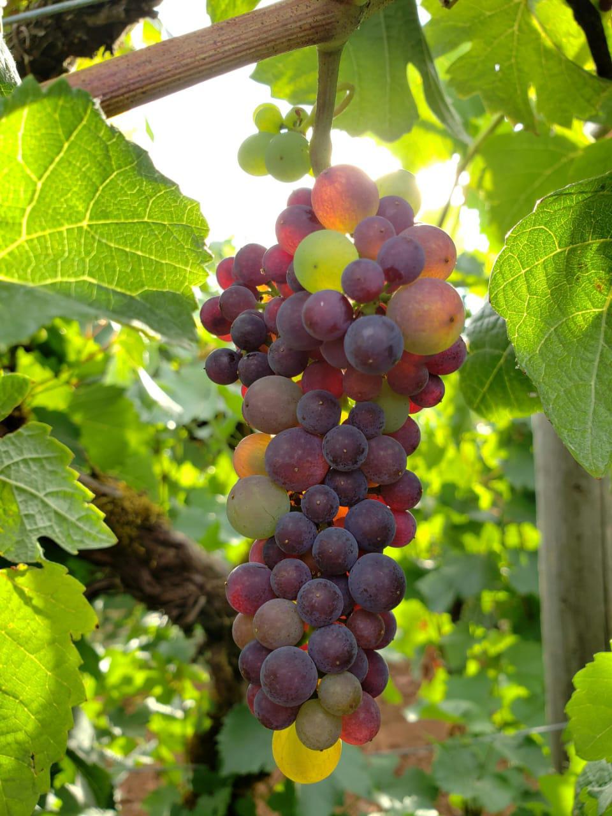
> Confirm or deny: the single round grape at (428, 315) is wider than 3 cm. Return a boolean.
False
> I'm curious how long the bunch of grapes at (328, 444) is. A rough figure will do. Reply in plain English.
around 15 cm
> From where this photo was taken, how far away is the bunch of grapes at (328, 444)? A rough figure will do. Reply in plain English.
About 25 cm from the camera.
